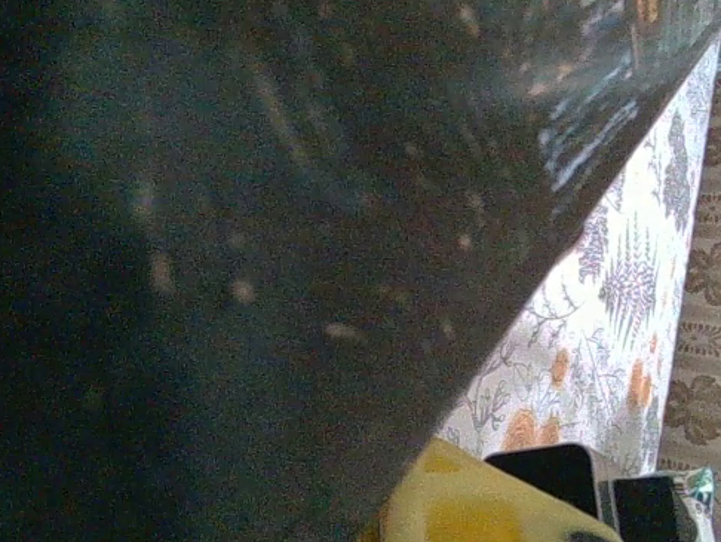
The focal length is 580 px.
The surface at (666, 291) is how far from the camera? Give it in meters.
about 0.499 meters
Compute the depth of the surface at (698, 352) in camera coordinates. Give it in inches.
about 23.1 inches
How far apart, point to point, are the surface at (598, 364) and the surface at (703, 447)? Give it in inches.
about 11.7 inches
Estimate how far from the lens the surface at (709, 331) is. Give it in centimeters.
about 58.4 centimeters
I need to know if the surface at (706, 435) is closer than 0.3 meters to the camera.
no
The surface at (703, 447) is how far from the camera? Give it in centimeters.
about 56.1 centimeters
